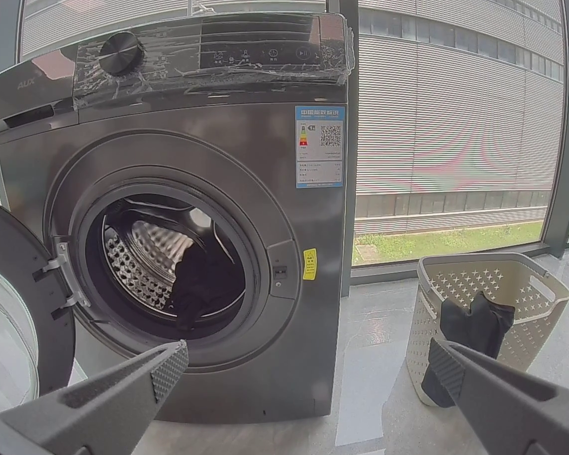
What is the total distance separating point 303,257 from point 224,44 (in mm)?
314

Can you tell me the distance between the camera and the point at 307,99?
307 mm

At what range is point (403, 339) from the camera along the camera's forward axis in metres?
0.807

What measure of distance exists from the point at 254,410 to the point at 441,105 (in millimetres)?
1234

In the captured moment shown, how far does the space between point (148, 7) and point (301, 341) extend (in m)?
1.218

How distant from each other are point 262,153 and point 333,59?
0.153 meters

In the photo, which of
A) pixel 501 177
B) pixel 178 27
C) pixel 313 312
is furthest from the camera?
pixel 501 177

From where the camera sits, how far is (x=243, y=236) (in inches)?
15.05

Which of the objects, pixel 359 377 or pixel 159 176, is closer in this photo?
pixel 159 176

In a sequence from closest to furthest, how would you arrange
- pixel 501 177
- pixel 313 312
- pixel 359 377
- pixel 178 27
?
1. pixel 178 27
2. pixel 313 312
3. pixel 359 377
4. pixel 501 177

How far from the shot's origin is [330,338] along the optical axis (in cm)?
46.3

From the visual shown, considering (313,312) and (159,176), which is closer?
(159,176)

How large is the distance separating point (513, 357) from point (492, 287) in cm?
24.7

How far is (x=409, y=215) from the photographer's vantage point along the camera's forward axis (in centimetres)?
109.2

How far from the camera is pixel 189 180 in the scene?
34.8 cm

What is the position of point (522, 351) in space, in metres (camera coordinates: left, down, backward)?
(-0.576, 0.317, -0.448)

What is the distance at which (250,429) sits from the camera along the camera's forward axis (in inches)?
22.09

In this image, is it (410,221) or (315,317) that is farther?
(410,221)

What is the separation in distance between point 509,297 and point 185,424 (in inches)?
39.37

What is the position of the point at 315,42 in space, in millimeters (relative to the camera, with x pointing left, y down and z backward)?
(-36, -233, -279)

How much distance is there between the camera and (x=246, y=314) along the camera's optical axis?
17.03 inches

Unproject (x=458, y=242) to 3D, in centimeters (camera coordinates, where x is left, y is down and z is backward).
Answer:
(-89.5, 8.8, -116.9)

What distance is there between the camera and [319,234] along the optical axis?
1.246ft
